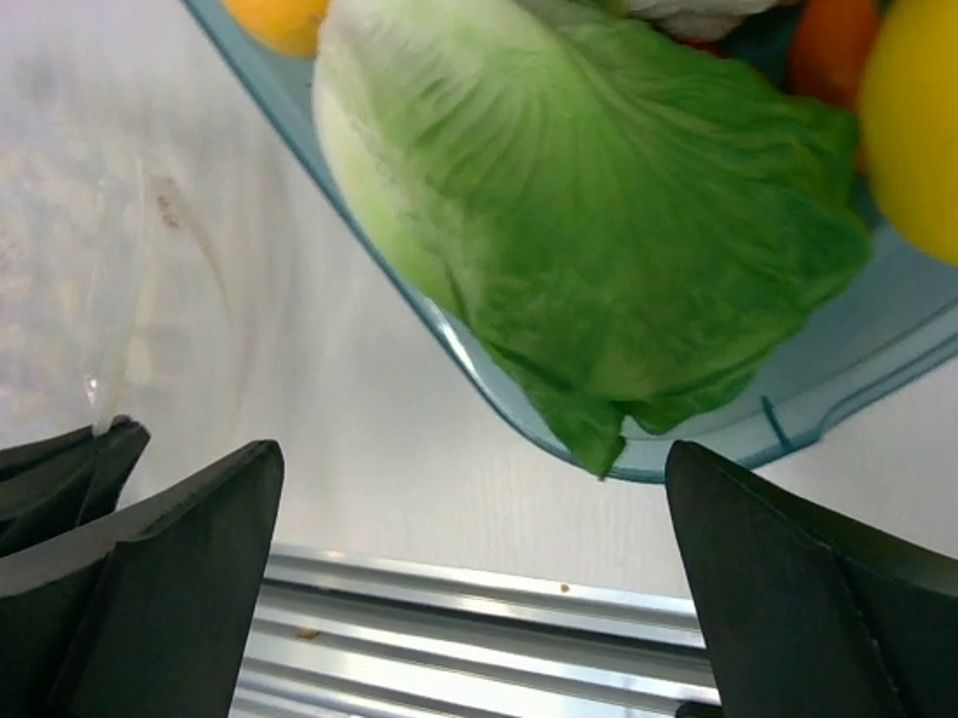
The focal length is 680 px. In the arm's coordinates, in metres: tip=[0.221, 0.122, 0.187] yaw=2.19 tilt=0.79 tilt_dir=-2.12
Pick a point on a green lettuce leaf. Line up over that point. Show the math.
Green lettuce leaf: at (597, 189)
Spot straight below the gripper: (538, 408)
Offset right in the image ≈ 0.020 m
Offset up in the image ≈ 0.058 m
Image right, in the arm's axes = (cos(yaw), sin(yaw)) = (cos(2.19), sin(2.19)) = (-0.580, 0.814)
Image up, in the arm's axes = (-sin(yaw), cos(yaw)) = (-0.814, -0.580)
Move = offset right · image right + offset up · image up = 0.020 · (-0.580, 0.814) + 0.058 · (-0.814, -0.580) = (-0.059, -0.017) m
New position = tip + move = (0.221, 0.122) + (-0.059, -0.017) = (0.162, 0.105) m
Length of the move = √((-0.059)² + (-0.017)²) = 0.061 m
Lined up before the move (within 0.02 m)? 0.061 ≥ 0.02, so no
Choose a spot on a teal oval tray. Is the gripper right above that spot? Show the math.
Teal oval tray: at (913, 311)
Spot straight below the gripper: (538, 408)
Offset right in the image ≈ 0.100 m
Offset up in the image ≈ 0.027 m
Image right, in the arm's axes = (cos(yaw), sin(yaw)) = (cos(2.19), sin(2.19)) = (-0.580, 0.814)
Image up, in the arm's axes = (-sin(yaw), cos(yaw)) = (-0.814, -0.580)
Move = offset right · image right + offset up · image up = 0.100 · (-0.580, 0.814) + 0.027 · (-0.814, -0.580) = (-0.080, 0.066) m
New position = tip + move = (0.221, 0.122) + (-0.080, 0.066) = (0.141, 0.188) m
Length of the move = √((-0.080)² + 0.066²) = 0.104 m
Lined up (within 0.02 m)? 0.104 ≥ 0.02, so no
